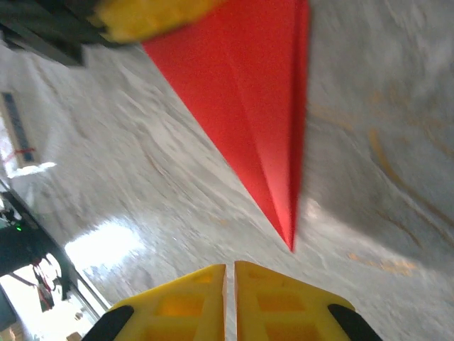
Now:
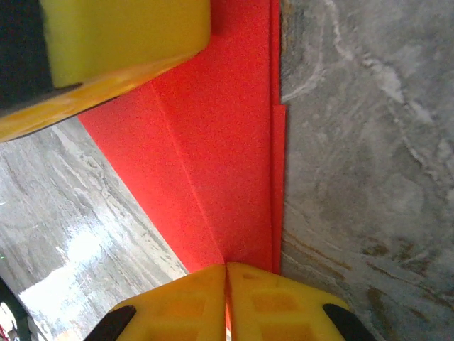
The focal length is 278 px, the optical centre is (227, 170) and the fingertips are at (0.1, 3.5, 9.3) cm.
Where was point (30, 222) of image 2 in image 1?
[86, 164]
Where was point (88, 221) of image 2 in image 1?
[143, 145]
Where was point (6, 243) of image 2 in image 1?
[58, 193]
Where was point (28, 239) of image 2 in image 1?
[82, 182]
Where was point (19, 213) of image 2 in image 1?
[76, 158]
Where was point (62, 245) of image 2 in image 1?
[114, 176]
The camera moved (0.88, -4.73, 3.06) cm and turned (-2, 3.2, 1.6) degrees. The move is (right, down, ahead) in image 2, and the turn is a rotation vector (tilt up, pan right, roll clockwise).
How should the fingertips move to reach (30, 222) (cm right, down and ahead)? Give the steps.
Match in image 1: (86, 164)
Lens distortion: small
With the camera's turn undone = (86, 164) rotated by (2, -3.2, -1.6) degrees = (65, 158)
Disparity in y = 158 - 222 = -64 px
Pixels from centre = 158 - 170 = -12 px
Depth = (focal length * move down - pixels from centre * move ahead) / disparity = (278 * (-4.73) - (-12) * 3.06) / (-64) = (-1314.94 - (-36.72)) / (-64) = -1278.22 / (-64) = 20.0 cm
Right of the camera: about -14.4 cm
Down from the camera: about 3.7 cm
From the fingertips = (right, down, depth) - fingertips = (-14.4, 3.7, 20.0) - (0.1, 3.5, 9.3) = (-14.5, 0.2, 10.7) cm
Between the fingers? no
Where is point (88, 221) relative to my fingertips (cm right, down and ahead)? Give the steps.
Match in image 1: (143, 145)
Lens distortion: small
With the camera's turn undone = (143, 145) rotated by (2, -3.2, -1.6) degrees = (125, 137)
Disparity in y = 137 - 221 = -84 px
Pixels from centre = 137 - 170 = -33 px
Depth = (focal length * move down - pixels from centre * move ahead) / disparity = (278 * (-4.73) - (-33) * 3.06) / (-84) = (-1314.94 - (-100.98)) / (-84) = -1213.96 / (-84) = 14.5 cm
Right of the camera = (x - centre x) * depth / focal length = (88 - 227) * 14.5 / 278 = -7.2 cm
Down from the camera = (y - centre y) * depth / focal length = (221 - 170) * 14.5 / 278 = 2.7 cm
From the fingertips = (right, down, depth) - fingertips = (-7.2, 2.7, 14.5) - (0.1, 3.5, 9.3) = (-7.3, -0.8, 5.2) cm
Between the fingers? no
